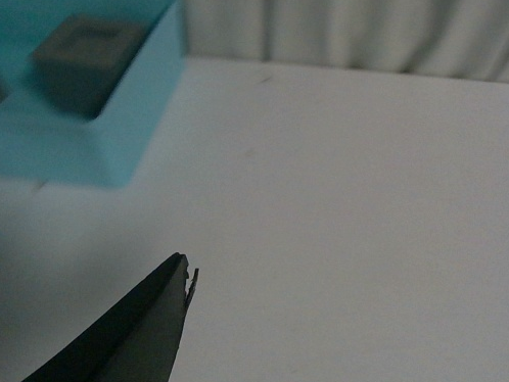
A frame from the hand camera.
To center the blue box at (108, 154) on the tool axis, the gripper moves 7 in left and 4 in down.
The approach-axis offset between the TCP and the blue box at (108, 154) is 10 in.
